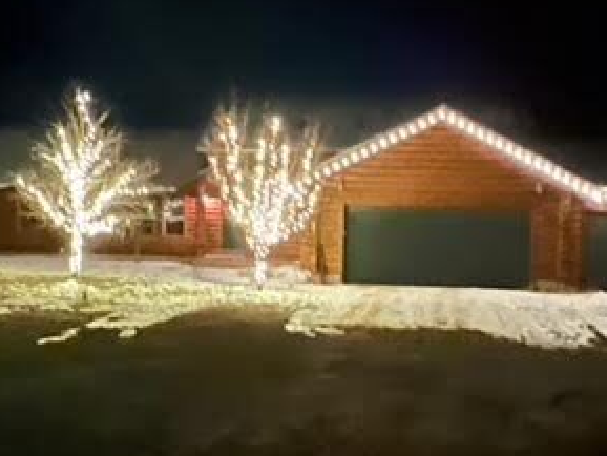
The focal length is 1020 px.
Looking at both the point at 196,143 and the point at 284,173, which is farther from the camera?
the point at 196,143

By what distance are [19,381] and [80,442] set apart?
2895mm

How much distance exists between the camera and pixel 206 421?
32.2 ft

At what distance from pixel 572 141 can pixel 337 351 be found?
19773 millimetres

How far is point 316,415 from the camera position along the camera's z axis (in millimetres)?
10198

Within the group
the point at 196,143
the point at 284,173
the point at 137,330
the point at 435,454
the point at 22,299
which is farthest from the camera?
the point at 196,143

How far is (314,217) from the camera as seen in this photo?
89.3 feet

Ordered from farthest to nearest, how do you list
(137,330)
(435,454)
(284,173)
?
(284,173) > (137,330) > (435,454)

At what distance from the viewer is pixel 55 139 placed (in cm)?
3115

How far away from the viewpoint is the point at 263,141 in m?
26.3

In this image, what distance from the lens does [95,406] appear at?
10337 mm

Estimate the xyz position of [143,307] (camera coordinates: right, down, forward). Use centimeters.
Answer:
(-306, 153, 1962)

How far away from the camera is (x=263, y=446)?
889cm

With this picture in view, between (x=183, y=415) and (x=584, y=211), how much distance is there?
18936mm

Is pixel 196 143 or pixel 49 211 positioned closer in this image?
pixel 49 211

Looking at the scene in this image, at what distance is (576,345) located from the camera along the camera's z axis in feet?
52.5

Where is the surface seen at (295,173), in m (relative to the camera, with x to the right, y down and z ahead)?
(-0.23, -1.52, 28.53)

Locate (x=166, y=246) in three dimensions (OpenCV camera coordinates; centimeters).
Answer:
(-457, 63, 3432)

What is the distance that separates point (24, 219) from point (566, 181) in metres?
18.5

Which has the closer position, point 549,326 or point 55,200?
point 549,326

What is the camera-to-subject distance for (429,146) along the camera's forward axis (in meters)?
27.0

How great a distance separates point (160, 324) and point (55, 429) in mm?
7768

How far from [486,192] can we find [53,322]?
13.6 m
